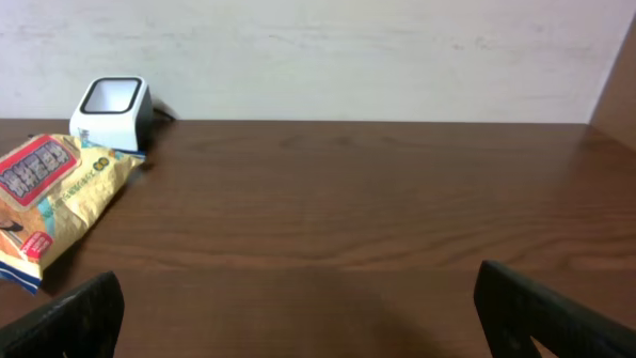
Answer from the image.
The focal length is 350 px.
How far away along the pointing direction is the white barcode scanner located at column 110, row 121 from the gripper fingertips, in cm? About 36 cm
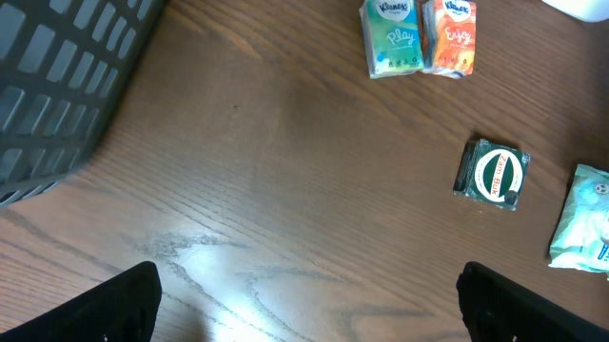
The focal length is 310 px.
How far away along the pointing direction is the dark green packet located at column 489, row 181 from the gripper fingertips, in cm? About 22 cm
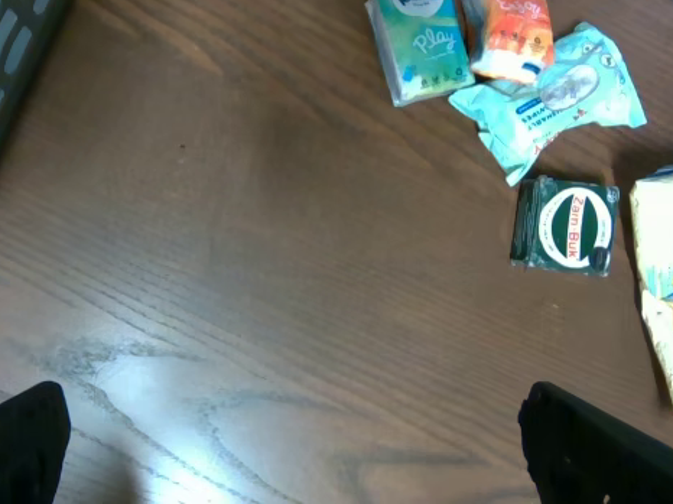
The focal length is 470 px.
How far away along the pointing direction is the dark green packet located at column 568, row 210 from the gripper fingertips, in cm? About 23 cm
